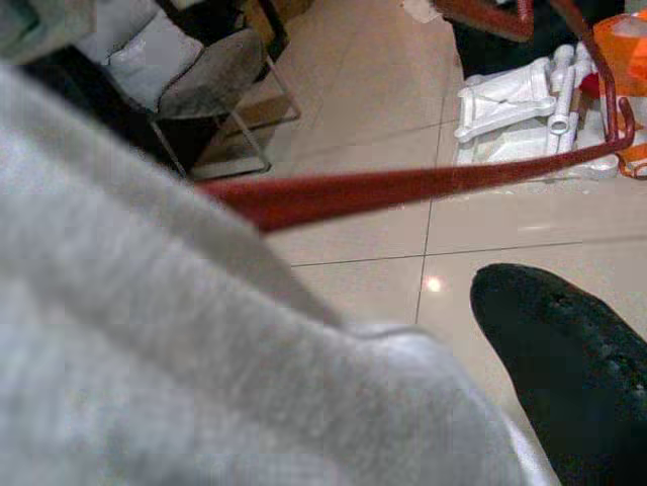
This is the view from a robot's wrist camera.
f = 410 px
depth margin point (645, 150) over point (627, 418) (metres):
0.75
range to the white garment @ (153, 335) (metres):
0.05
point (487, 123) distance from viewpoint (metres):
1.07
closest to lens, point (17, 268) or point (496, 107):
point (17, 268)
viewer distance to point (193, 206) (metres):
0.06
